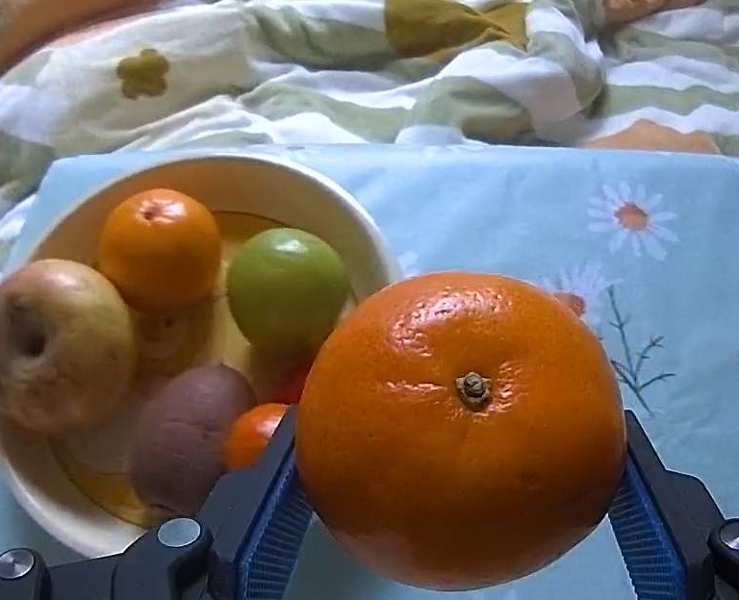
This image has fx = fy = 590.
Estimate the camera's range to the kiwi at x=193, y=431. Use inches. 8.2in
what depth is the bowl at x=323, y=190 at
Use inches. 10.8in
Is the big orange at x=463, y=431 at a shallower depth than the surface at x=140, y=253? Yes
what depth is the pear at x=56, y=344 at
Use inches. 8.1in
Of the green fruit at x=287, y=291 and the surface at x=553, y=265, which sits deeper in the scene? The surface at x=553, y=265
